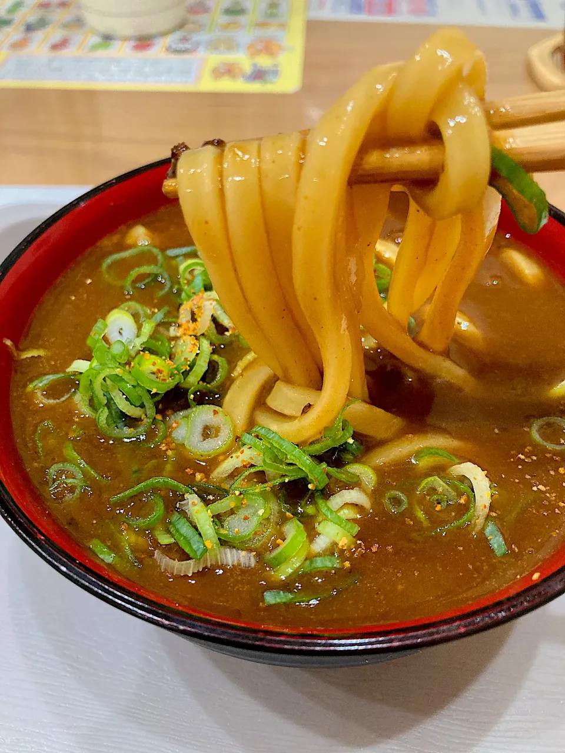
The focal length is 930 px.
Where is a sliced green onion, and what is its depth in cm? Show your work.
Pixel: (303, 596)
Edges: (264, 601), (358, 581)
Span in the image = √((358 - 264)² + (601 - 581)²) = 96 px
Physical span ≈ 2.8 cm
Depth = focal length × physical span / span in the image = 930 × 2.8 / 96 = 27.1 cm
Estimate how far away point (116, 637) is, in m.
0.302
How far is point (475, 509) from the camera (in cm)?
29.2
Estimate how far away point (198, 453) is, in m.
0.311
